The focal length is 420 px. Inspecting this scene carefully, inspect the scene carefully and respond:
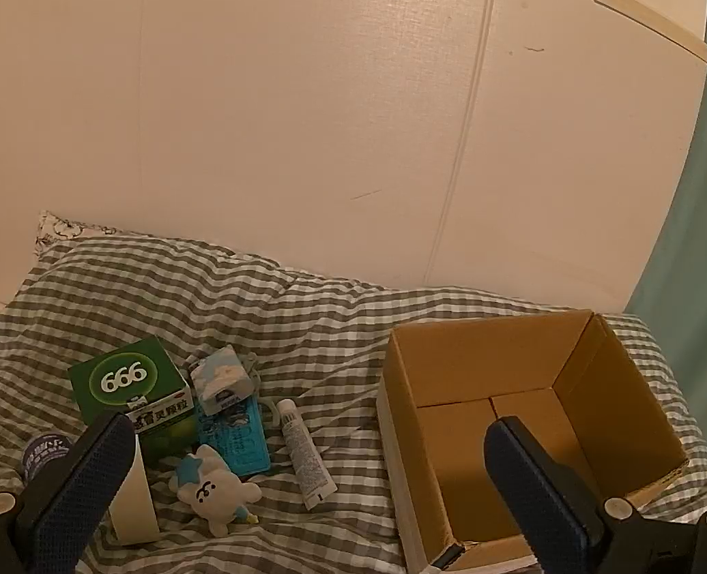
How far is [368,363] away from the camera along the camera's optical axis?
42.6 centimetres

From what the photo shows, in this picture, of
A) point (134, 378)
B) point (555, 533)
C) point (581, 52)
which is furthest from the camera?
point (581, 52)

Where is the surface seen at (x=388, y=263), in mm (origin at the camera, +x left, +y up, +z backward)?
(-45, 30, -535)

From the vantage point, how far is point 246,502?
0.911 ft

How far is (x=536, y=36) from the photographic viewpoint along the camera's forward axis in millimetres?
376

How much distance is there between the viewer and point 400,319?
47.0cm

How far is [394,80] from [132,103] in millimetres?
315

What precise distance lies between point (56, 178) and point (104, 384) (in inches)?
15.11

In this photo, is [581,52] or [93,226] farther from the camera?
[93,226]

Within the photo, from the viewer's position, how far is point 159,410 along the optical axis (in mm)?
290

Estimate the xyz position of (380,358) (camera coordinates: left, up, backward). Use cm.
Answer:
(-2.8, -7.3, -42.7)

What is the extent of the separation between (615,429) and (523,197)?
0.288m

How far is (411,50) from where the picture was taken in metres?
0.398

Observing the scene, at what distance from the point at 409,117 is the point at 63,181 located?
1.571 feet

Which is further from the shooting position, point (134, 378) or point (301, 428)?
point (301, 428)

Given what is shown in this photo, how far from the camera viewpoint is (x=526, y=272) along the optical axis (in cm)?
53.1

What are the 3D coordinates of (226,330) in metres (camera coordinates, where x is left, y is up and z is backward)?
(0.136, -0.047, -0.437)

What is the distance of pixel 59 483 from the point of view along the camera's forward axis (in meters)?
0.062

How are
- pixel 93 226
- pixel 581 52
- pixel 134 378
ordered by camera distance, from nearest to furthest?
pixel 134 378, pixel 581 52, pixel 93 226

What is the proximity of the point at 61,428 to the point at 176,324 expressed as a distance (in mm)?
166

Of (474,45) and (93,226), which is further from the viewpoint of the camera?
(93,226)

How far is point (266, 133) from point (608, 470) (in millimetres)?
508

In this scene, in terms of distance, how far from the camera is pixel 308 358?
1.415 feet
